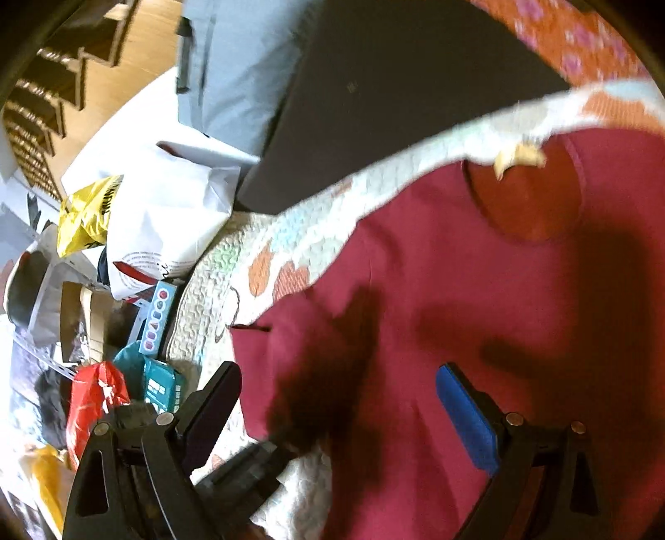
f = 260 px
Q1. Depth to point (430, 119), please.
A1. 24.7cm

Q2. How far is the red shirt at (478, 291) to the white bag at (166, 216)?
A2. 61.4cm

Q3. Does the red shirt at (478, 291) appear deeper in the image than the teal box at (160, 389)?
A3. No

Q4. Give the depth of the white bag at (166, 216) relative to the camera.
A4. 48.3cm

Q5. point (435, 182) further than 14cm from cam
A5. Yes

